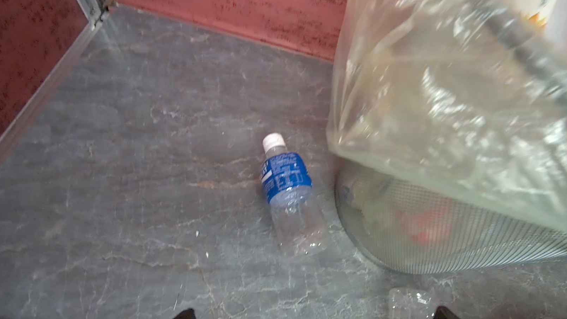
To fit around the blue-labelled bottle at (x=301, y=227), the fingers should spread 58 millimetres.
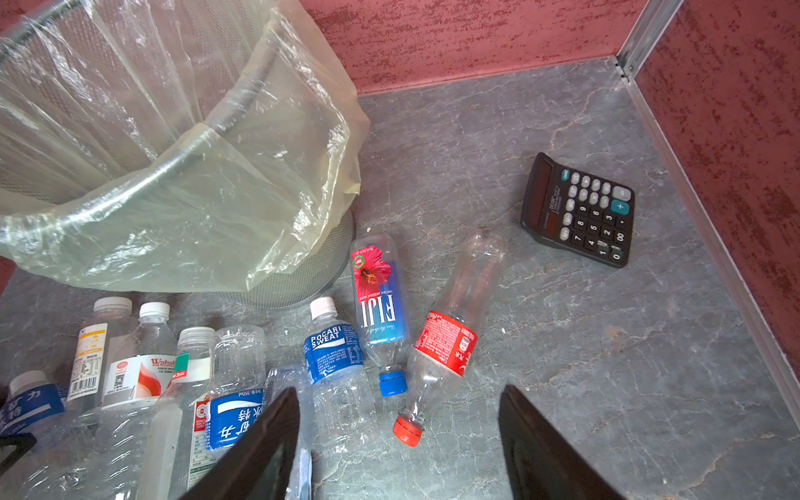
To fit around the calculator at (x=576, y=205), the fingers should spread 148 millimetres.
